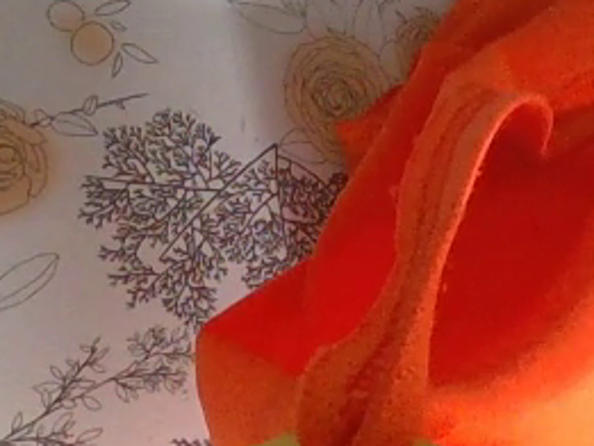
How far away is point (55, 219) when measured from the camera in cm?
22.6

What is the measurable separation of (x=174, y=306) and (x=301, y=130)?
6.6cm

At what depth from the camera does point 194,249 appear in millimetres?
243

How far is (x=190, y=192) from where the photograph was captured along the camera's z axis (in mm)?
245

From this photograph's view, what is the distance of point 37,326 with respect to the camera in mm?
219

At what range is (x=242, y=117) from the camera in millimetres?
257

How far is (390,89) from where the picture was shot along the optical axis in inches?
11.18

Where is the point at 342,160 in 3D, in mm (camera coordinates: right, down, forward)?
(14, -19, 271)

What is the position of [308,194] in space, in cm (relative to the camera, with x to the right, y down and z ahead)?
(0.4, -0.9, 26.3)

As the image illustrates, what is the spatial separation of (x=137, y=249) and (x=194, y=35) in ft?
0.21

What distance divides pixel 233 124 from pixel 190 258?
42 mm

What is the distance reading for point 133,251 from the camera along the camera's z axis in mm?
234

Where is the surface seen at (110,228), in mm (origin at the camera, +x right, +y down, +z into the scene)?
(-48, 1, 232)

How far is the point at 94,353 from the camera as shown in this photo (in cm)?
22.5

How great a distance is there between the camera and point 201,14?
0.26m
